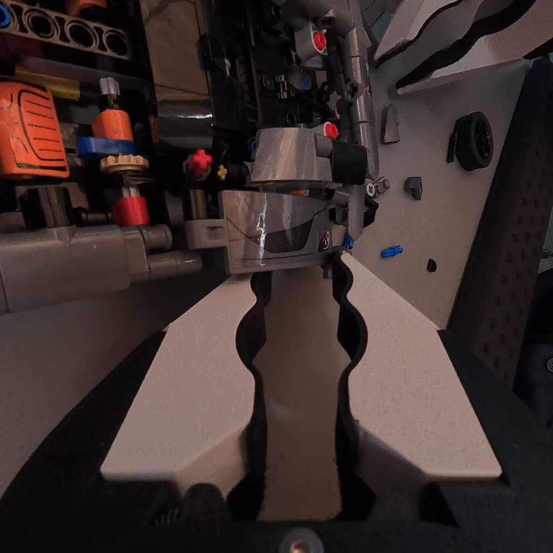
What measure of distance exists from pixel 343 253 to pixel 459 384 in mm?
63

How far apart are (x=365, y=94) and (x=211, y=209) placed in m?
0.084

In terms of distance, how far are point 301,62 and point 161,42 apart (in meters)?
0.061

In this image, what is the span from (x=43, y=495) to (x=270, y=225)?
83 mm

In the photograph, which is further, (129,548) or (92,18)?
(92,18)

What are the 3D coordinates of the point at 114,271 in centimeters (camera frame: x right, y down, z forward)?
(-3.7, -0.1, 8.9)

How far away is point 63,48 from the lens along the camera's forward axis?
95mm

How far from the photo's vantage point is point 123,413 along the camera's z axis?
0.243ft

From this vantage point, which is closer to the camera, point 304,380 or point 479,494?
point 479,494

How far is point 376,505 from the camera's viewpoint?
0.055m

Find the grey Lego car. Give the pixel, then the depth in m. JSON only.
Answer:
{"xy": [282, 160], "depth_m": 0.113}

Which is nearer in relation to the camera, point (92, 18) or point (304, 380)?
point (92, 18)

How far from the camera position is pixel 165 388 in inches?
3.10

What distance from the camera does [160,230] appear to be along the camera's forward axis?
0.341 feet

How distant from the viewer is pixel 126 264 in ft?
0.297

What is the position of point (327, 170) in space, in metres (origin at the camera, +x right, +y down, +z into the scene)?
(0.018, -0.035, 0.126)

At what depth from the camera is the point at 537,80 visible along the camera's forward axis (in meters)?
0.376

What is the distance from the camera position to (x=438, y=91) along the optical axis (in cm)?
27.3
